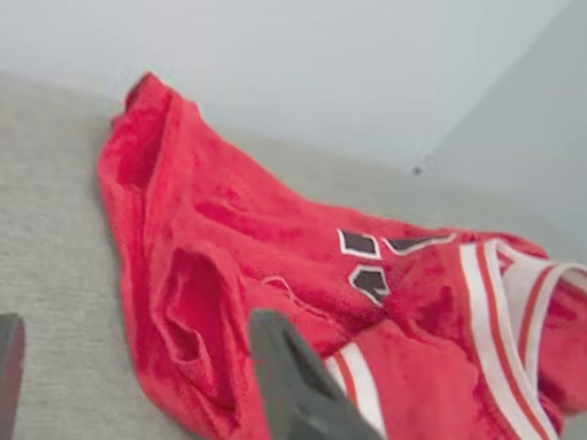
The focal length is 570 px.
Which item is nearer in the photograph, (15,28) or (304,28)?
(15,28)

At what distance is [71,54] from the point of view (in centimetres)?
47.4

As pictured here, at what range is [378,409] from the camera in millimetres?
246

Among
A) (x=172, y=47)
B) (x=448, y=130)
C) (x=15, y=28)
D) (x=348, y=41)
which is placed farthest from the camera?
(x=448, y=130)

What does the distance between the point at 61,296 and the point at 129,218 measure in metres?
0.058

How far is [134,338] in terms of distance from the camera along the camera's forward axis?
220 millimetres

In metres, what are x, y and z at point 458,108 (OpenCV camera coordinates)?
(0.200, -0.140, 0.799)

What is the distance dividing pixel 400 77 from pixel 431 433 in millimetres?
525

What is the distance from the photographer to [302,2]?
561 millimetres

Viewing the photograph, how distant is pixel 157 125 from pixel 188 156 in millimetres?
29

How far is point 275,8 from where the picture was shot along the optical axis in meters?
0.551

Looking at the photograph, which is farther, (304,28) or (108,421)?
(304,28)

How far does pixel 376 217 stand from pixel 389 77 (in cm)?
33.5

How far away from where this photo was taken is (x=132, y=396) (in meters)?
0.208

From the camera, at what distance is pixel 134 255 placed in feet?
0.815

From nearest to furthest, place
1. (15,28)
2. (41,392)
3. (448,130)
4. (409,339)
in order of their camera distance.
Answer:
1. (41,392)
2. (409,339)
3. (15,28)
4. (448,130)

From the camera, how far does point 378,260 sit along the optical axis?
354mm

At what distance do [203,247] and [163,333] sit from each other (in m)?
0.050

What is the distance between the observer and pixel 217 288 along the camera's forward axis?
0.792 ft

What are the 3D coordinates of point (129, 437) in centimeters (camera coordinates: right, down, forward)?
(-5.8, 7.9, 19.6)

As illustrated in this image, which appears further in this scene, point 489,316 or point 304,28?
point 304,28

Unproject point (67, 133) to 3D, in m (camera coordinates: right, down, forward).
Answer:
(-0.126, -0.050, 0.304)

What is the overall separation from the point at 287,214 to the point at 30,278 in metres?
0.171
